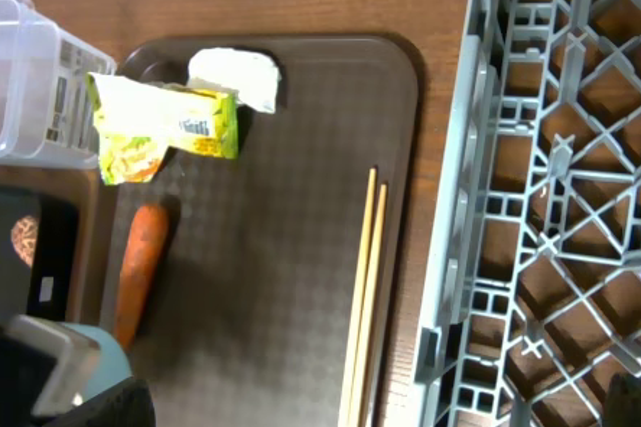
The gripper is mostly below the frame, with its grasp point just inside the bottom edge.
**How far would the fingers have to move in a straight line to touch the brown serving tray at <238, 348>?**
32.7 centimeters.

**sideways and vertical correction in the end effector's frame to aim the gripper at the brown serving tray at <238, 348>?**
12.4 centimeters to the left / 17.2 centimeters down.

